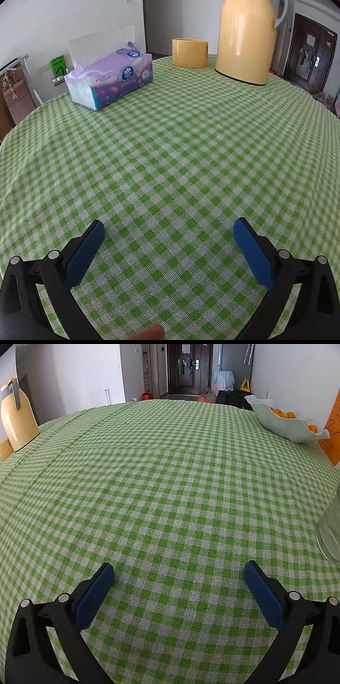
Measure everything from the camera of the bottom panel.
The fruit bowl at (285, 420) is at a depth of 19.1 centimetres.
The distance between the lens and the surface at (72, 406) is 211.7 centimetres.
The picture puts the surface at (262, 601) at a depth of 6.9 centimetres.
